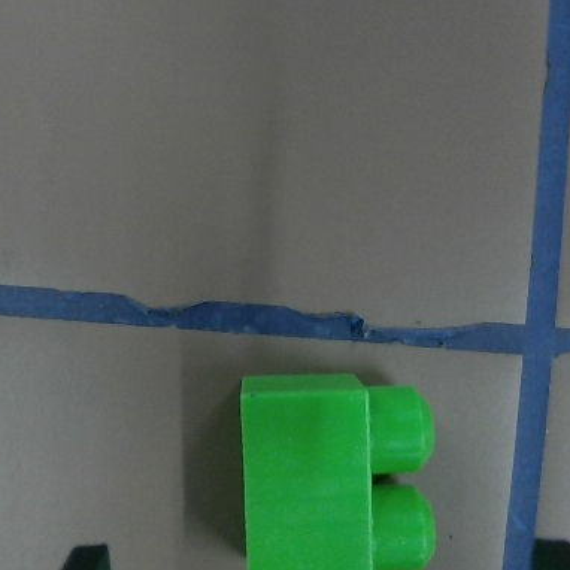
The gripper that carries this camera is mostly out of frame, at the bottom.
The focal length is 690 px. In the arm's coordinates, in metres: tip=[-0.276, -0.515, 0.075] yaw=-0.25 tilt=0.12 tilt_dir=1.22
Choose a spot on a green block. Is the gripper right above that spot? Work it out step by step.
Green block: at (323, 506)
Going straight down, the gripper lands at: (305, 507)
Gap right in the picture ≈ 0.005 m
Gap up in the picture ≈ 0.000 m
Picture right, in the arm's axes = (cos(yaw), sin(yaw)) = (cos(-0.25), sin(-0.25)) = (0.969, -0.247)
Picture up, in the arm's axes = (-sin(yaw), cos(yaw)) = (0.247, 0.969)
Move = gap right * picture right + gap up * picture up = 0.005 * (0.969, -0.247) + 0.000 * (0.247, 0.969) = (0.005, -0.001) m
New position = tip + move = (-0.276, -0.515) + (0.005, -0.001) = (-0.271, -0.516) m
Distance to move = sqrt(0.005^2 + (-0.001)^2) = 0.005 m
Lined up (within 0.02 m)? 0.005 < 0.02, so yes
